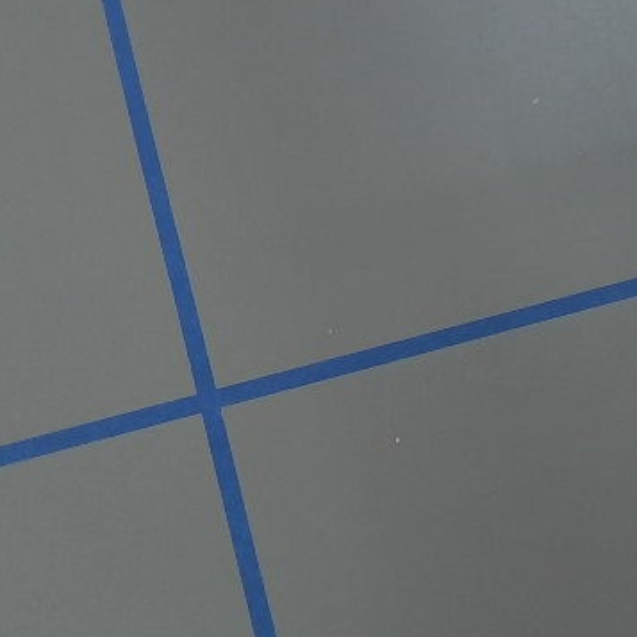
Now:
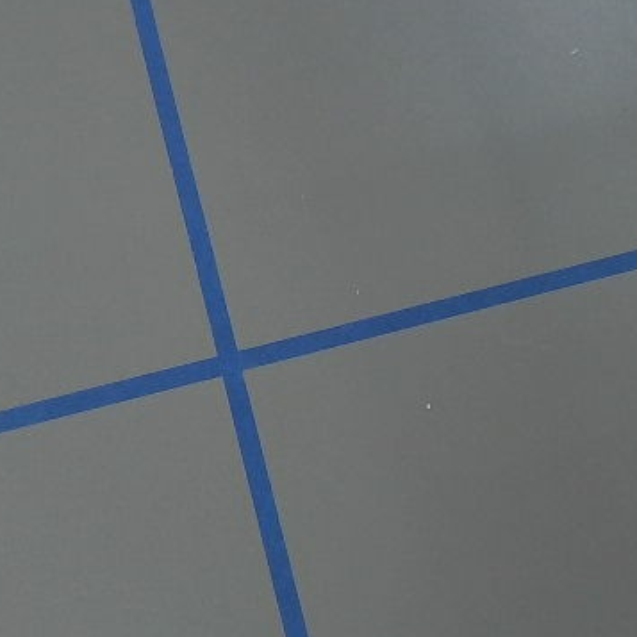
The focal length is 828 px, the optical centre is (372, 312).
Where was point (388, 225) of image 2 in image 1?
[358, 268]
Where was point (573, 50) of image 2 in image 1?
[534, 100]
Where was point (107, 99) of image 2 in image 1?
[94, 152]
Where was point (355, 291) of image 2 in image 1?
[327, 331]
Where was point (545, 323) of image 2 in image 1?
[507, 360]
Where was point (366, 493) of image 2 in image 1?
[337, 523]
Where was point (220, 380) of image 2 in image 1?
[199, 417]
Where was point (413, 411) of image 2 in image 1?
[381, 445]
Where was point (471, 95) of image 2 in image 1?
[437, 144]
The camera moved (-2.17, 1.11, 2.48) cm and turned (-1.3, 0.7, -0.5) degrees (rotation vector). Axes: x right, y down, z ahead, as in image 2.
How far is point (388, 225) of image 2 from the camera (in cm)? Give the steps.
In image 1: (358, 268)
Lens distortion: small
With the camera's turn undone = (358, 268) rotated by (1.3, -0.7, 0.5) degrees = (348, 249)
Disparity in x = 348 − 388 = -40 px
Pixels from centre = 348 − 372 = -24 px
Depth = (focal length × move right − pixels from centre × move ahead) / disparity = (828 × (-2.17) − (-24) × 2.48) / (-40) = (-1796.76 − (-59.52)) / (-40) = -1737.24 / (-40) = 43.4 cm
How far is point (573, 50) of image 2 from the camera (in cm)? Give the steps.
In image 1: (534, 100)
Lens distortion: small
With the camera's turn undone = (534, 100) rotated by (1.3, -0.7, 0.5) degrees = (526, 82)
Disparity in x = 526 − 573 = -47 px
Pixels from centre = 526 − 372 = 154 px
Depth = (focal length × move right − pixels from centre × move ahead) / disparity = (828 × (-2.17) − 154 × 2.48) / (-47) = (-1796.76 − 381.92) / (-47) = -2178.68 / (-47) = 46.4 cm
